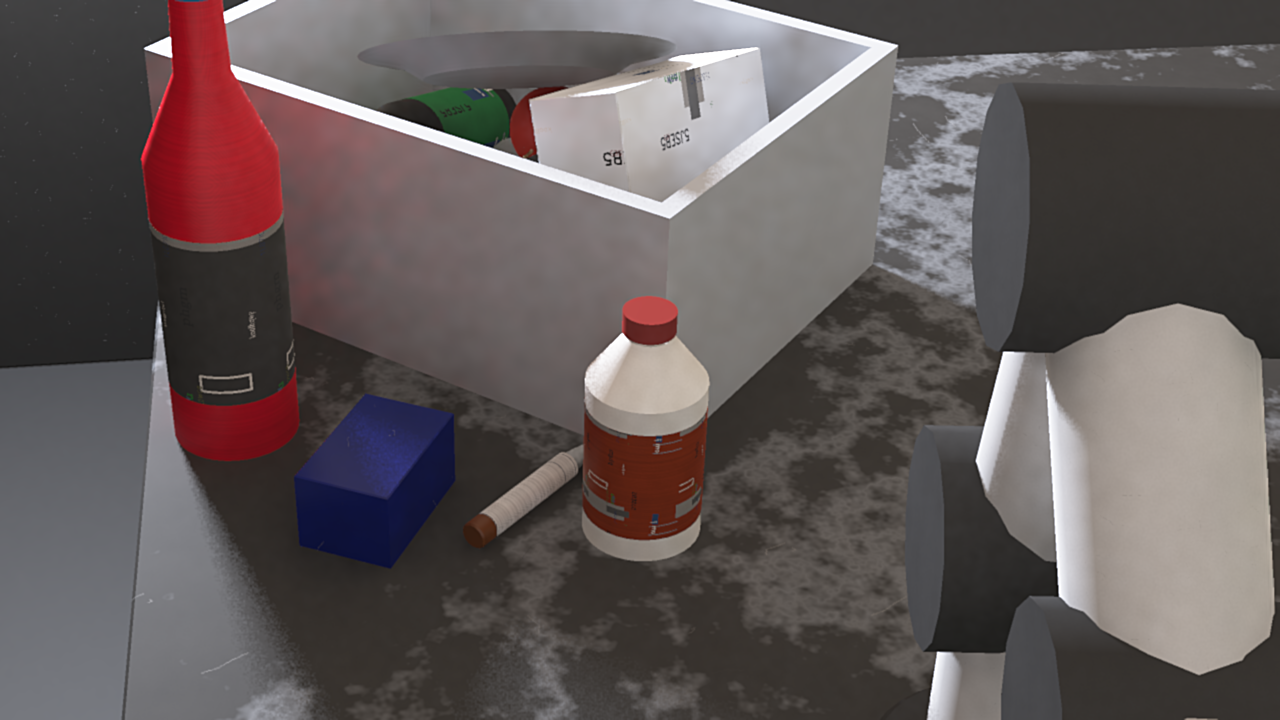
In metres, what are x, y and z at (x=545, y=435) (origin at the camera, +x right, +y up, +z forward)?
(-0.059, -0.047, 1.170)

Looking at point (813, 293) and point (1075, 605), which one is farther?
point (813, 293)

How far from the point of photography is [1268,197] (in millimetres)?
634

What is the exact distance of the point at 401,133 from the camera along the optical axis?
3.733 ft

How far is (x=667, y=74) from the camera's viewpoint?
118.4 centimetres

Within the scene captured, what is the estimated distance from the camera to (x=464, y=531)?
3.516 feet

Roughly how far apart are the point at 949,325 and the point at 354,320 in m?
0.405

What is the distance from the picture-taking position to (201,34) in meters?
1.013

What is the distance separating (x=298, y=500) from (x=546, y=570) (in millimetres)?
144

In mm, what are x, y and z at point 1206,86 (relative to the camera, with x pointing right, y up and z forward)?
(497, 240, 1651)

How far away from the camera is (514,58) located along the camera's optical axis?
119.8 centimetres

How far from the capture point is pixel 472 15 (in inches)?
56.84

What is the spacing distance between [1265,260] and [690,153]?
0.600m

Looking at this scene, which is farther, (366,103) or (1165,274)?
(366,103)

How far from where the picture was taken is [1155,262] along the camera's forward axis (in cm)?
63.6

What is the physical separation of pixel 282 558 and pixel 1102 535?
0.543 meters

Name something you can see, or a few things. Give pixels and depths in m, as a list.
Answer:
- box [375,480]: 1.041 m
- plate [517,57]: 1.198 m

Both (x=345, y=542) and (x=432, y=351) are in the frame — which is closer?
(x=345, y=542)
